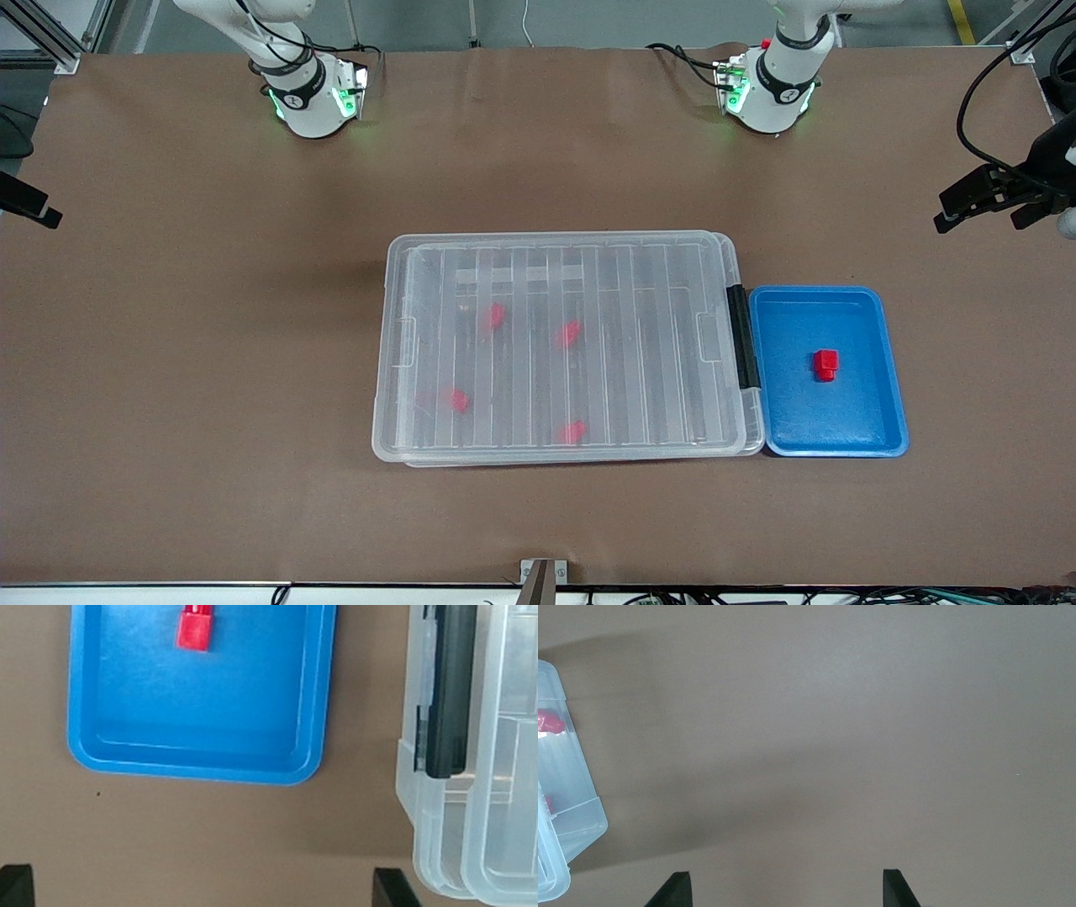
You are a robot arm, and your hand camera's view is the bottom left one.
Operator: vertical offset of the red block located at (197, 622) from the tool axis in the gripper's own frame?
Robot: 86 millimetres up
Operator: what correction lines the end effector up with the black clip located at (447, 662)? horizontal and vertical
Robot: 169 millimetres right / 53 millimetres up
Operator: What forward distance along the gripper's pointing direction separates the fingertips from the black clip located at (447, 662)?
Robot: 285 millimetres
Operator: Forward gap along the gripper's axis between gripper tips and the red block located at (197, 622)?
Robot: 423 millimetres
